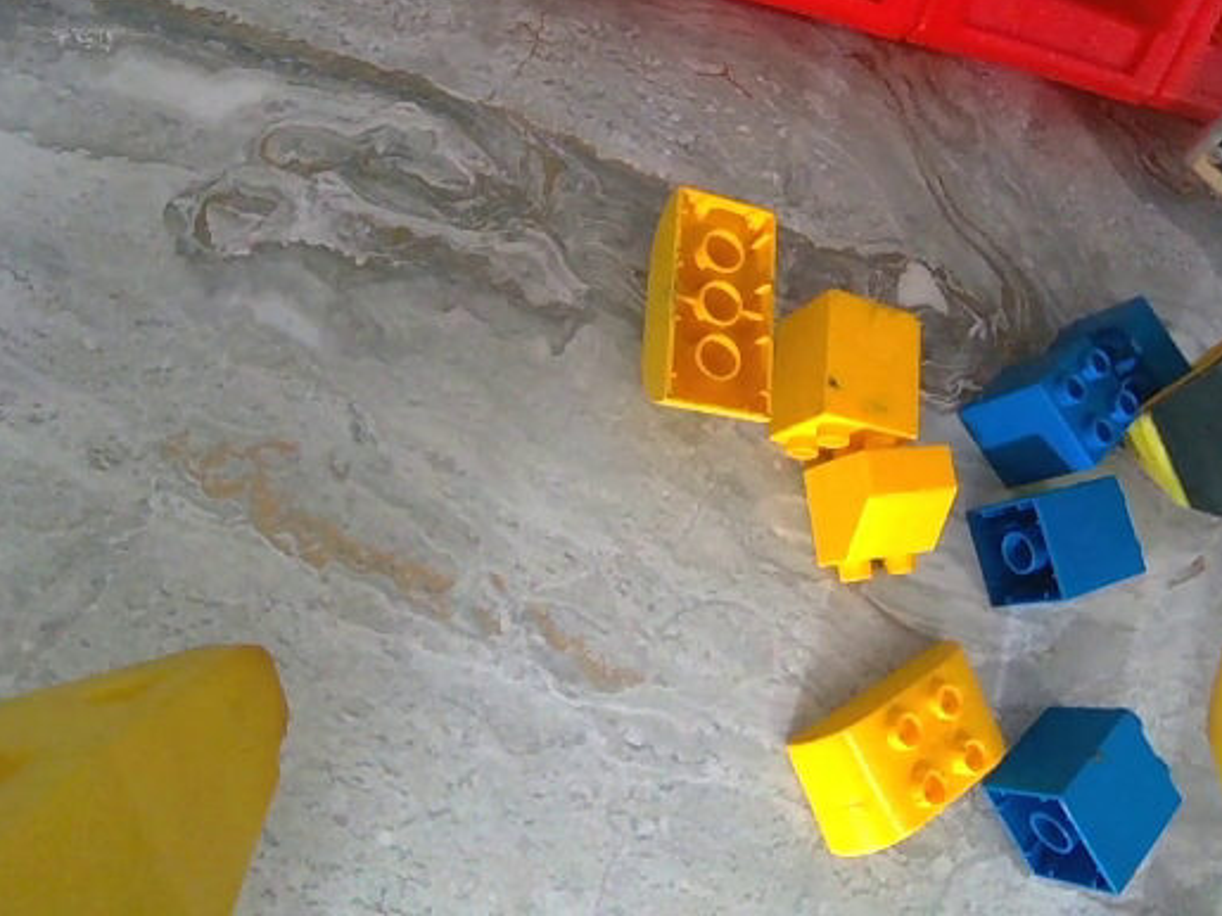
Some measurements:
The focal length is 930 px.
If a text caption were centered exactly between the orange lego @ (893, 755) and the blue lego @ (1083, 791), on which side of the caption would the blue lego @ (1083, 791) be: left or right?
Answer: right
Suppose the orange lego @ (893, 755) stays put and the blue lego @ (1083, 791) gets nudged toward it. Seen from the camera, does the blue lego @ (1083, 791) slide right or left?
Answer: left
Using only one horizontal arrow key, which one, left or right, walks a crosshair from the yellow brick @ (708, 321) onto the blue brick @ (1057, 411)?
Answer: right
